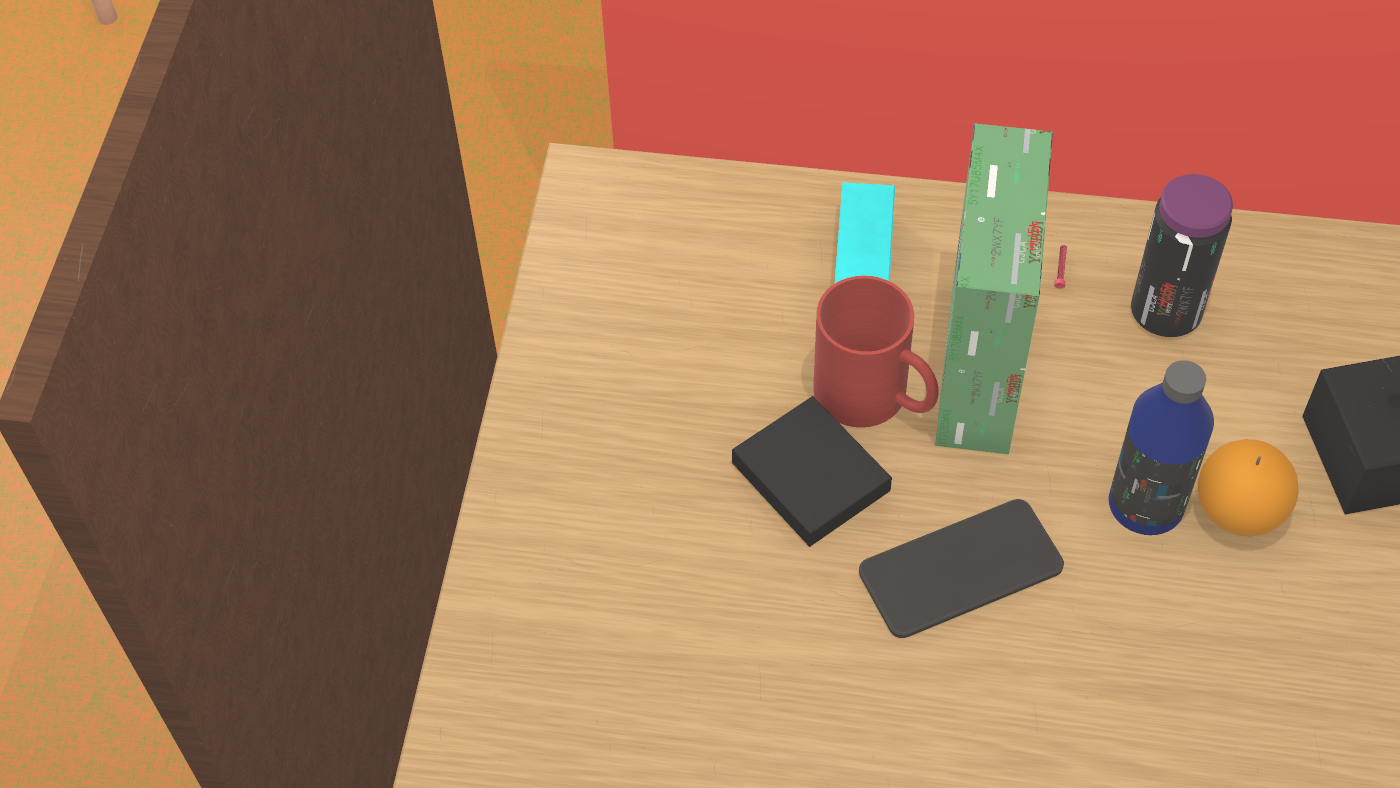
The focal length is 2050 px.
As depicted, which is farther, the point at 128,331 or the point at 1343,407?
the point at 1343,407

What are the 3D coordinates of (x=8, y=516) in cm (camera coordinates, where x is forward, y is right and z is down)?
(254.8, -85.9, 15.2)

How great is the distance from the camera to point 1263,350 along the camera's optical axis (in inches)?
68.80

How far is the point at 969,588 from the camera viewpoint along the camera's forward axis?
1.62 m

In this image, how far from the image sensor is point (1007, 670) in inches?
62.44

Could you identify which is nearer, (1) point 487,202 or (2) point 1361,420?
(2) point 1361,420

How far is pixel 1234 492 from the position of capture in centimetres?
159.8

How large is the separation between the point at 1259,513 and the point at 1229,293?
259mm

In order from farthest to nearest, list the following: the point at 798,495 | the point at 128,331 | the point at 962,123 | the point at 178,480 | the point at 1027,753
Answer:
the point at 962,123
the point at 798,495
the point at 1027,753
the point at 178,480
the point at 128,331

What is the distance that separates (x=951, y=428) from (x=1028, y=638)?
18.6cm

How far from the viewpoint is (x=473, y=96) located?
2.92 m

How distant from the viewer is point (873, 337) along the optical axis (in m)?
1.73

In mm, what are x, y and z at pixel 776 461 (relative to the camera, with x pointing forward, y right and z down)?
(1669, 62, 55)

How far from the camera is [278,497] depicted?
1.49 m

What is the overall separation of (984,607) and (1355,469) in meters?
0.31

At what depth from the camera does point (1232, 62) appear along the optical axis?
2.10 meters

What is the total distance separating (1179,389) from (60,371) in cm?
81.4

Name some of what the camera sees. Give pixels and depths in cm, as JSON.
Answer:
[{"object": "bolt", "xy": [1061, 268], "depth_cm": 179.1}, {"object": "box", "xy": [811, 470], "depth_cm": 166.4}]
